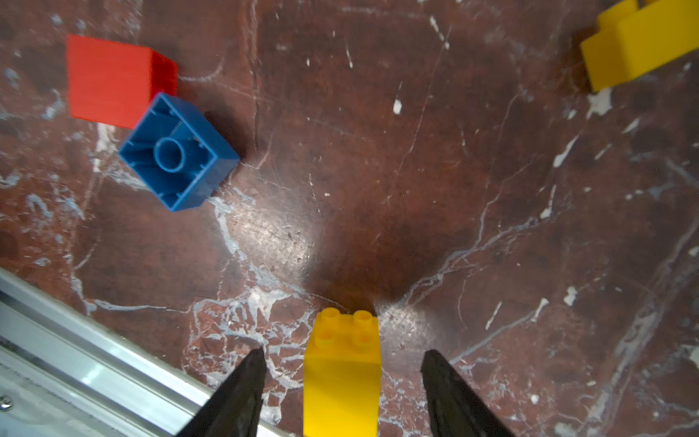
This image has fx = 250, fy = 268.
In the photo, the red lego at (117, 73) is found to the left of the gripper.
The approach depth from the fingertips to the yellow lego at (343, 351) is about 0.6 cm.
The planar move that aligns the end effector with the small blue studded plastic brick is 7.1 cm to the left and 6.4 cm up.
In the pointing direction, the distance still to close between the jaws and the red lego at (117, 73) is 5.9 cm.
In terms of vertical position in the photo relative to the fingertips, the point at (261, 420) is further down.
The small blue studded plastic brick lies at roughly 10.8 cm from the camera.
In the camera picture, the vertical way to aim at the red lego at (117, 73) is up.
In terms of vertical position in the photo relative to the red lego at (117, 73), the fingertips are further down.
